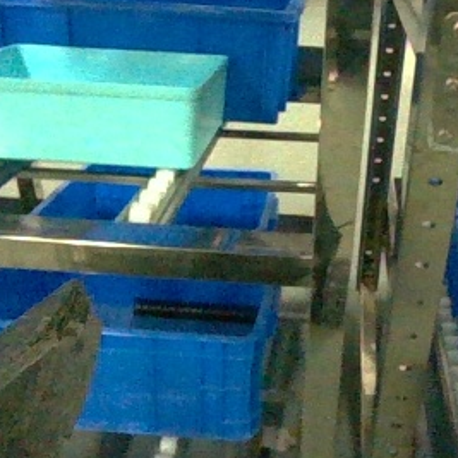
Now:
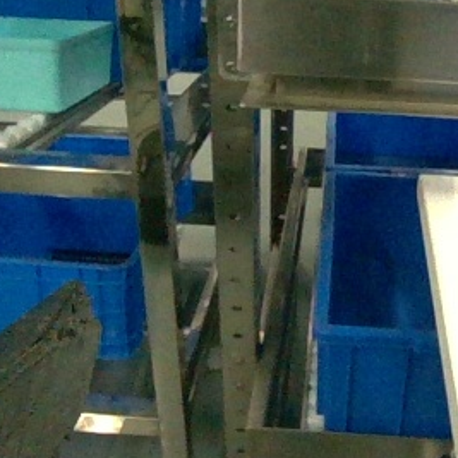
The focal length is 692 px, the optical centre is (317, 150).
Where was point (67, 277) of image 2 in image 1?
[188, 351]
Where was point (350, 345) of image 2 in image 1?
out of view
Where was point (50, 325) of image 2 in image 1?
on the gripper
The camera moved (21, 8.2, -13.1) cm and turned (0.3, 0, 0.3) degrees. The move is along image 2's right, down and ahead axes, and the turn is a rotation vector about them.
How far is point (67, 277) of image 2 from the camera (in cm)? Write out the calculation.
Same point in image 1: (188, 351)
Lens distortion: small
With the camera's turn undone = (188, 351) rotated by (-0.3, 0, -0.3) degrees = (189, 356)
Disparity in x = 189 - 67 = 122 px
Pixels from centre = 189 - 317 = -128 px
Depth = (focal length · move right - pixels from centre · move ahead) / disparity = (692 · 21 - (-128) · (-13.1)) / 122 = (14532 - 1676.8) / 122 = 12855.2 / 122 = 105.4 cm
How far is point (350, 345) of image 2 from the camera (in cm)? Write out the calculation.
Same point in image 1: out of view, so can't triangulate
Estimated depth ≈ 82.8 cm
